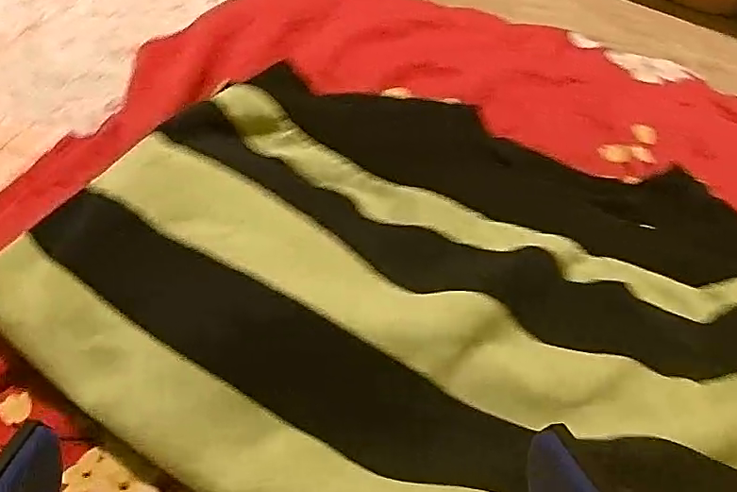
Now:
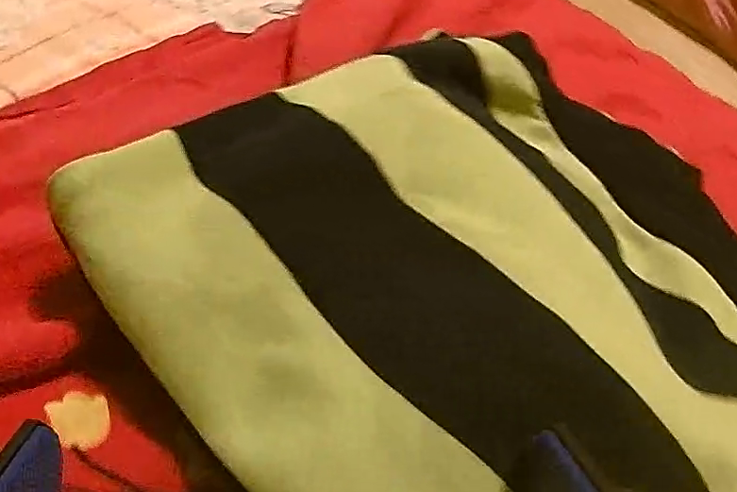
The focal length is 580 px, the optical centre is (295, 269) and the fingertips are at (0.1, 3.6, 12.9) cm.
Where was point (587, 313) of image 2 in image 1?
[307, 274]
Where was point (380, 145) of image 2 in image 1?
[145, 201]
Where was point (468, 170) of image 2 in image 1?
[204, 199]
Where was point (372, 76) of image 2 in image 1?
[140, 154]
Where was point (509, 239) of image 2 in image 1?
[241, 235]
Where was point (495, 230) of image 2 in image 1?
[230, 233]
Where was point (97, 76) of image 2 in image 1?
out of view
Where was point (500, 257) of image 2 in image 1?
[233, 251]
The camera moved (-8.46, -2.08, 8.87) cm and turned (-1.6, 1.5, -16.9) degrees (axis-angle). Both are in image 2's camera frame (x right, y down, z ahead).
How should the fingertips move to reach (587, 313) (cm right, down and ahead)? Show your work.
In image 1: (307, 274)
Lens distortion: too large to triangulate
Estimated depth ≈ 13.8 cm
Right of the camera ≈ 7.7 cm
Down from the camera ≈ 1.2 cm
From the fingertips = (right, down, depth) - fingertips = (7.7, 1.2, 13.8) - (0.1, 3.6, 12.9) = (7.6, -2.4, 0.9) cm
If I closed now, would that point be between the fingertips? no
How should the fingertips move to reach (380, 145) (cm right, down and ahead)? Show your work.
In image 1: (145, 201)
Lens distortion: small
Without the rotation = (145, 201) rotated by (1.6, -1.5, 16.9) degrees = (157, 141)
Parallax in x = 157 - 380 = -223 px
Pixels from centre = 157 - 295 = -138 px
Depth = (focal length * move right - pixels from centre * move ahead) / parallax = (580 * (-8.46) - (-138) * 8.87) / (-223) = (-4906.8 - (-1224.06)) / (-223) = -3682.74 / (-223) = 16.5 cm
Right of the camera = (x - centre x) * depth / focal length = (380 - 295) * 16.5 / 580 = 2.4 cm
Down from the camera = (y - centre y) * depth / focal length = (145 - 269) * 16.5 / 580 = -3.5 cm
From the fingertips = (right, down, depth) - fingertips = (2.4, -3.5, 16.5) - (0.1, 3.6, 12.9) = (2.3, -7.1, 3.6) cm
If I closed now, would that point be between the fingertips? no
